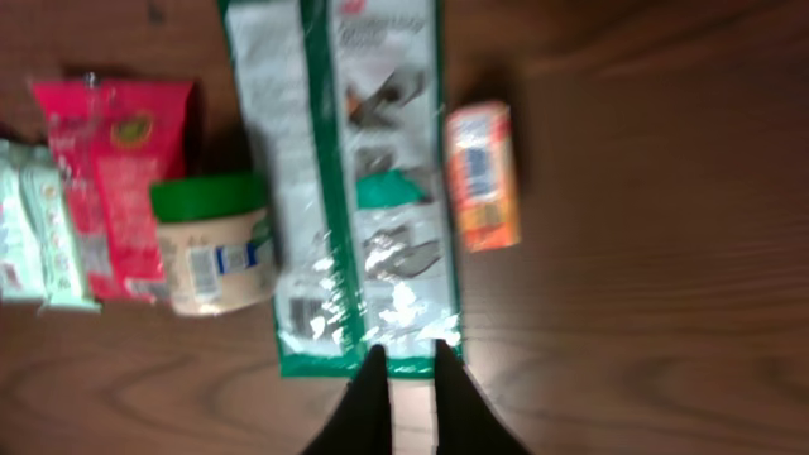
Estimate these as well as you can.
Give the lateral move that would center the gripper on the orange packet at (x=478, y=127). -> right by 4 cm
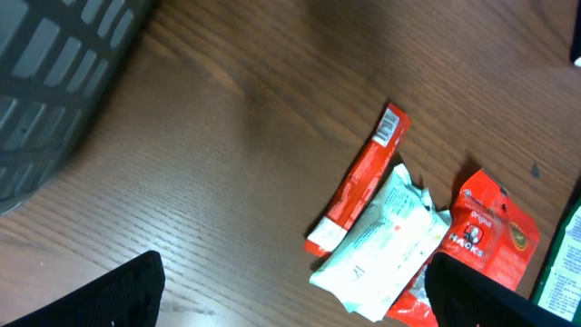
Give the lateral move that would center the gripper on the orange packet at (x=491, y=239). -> right by 18 cm
